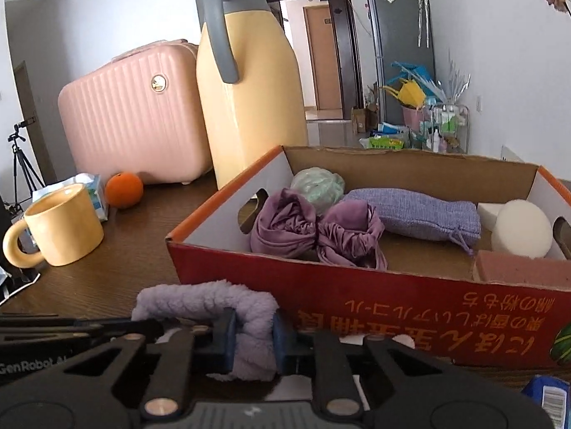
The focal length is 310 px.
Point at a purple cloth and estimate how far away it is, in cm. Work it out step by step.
Position in the image: (344, 236)
Opposite edges: (256, 218), (379, 238)
Size in the image = sqrt((379 - 256)**2 + (238 - 218)**2) = 125 px
Real size ~ 9.8 cm
Depth = focal length * real size / size in the image = 310 * 9.8 / 125 = 24.3 cm
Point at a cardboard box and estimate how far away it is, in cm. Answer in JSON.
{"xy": [427, 296], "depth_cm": 13.6}
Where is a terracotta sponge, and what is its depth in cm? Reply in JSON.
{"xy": [506, 268], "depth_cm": 16.8}
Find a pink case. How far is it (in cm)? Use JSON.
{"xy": [133, 114], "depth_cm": 44.2}
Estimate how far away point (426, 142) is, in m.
1.814
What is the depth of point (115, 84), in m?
0.420
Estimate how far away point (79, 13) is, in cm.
233.8
